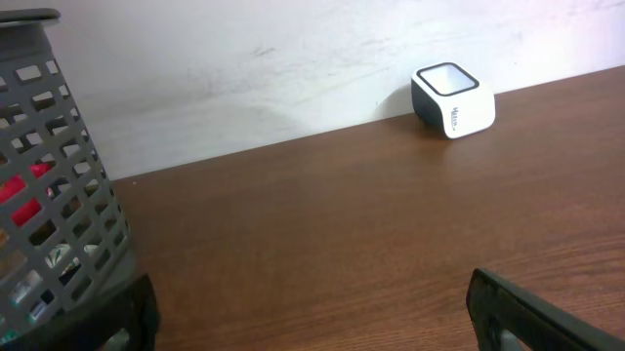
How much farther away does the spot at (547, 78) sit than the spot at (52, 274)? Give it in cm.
34.2 cm
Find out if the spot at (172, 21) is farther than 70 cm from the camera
no
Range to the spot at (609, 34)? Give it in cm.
57.3 cm
